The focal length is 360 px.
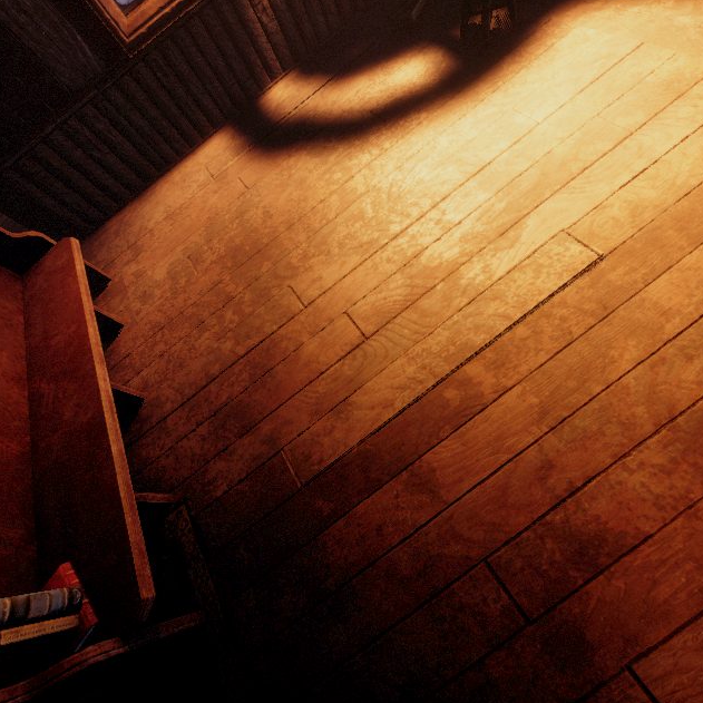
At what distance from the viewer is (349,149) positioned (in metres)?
2.89

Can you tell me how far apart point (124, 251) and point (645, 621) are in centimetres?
438

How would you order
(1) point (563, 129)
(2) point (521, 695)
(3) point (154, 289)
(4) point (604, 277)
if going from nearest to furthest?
(2) point (521, 695), (4) point (604, 277), (1) point (563, 129), (3) point (154, 289)

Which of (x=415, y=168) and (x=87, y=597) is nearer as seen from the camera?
(x=87, y=597)

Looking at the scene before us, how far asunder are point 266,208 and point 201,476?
2.11 meters

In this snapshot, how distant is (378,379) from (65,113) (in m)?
3.59

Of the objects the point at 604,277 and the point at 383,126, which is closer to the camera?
the point at 604,277

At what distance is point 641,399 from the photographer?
1549 millimetres

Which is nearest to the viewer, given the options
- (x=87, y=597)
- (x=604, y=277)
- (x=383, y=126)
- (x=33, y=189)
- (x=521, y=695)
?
(x=521, y=695)

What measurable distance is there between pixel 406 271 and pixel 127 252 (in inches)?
110

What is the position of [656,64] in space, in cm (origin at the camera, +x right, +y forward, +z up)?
(189, 220, 178)

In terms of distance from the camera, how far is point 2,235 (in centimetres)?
266

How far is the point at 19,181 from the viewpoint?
322 centimetres

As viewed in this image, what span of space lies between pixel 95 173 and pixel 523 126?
12.5ft

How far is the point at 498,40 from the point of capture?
2791 millimetres

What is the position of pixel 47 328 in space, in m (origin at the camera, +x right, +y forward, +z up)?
(-2.07, 2.43, 0.16)

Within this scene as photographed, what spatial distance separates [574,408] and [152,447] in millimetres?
2493

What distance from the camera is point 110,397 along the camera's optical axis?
2.01 meters

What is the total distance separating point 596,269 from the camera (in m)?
1.83

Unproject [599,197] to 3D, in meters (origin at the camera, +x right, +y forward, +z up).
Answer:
(1.39, 1.98, 0.86)

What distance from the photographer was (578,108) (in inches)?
89.3

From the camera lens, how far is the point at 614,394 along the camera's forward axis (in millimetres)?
1590
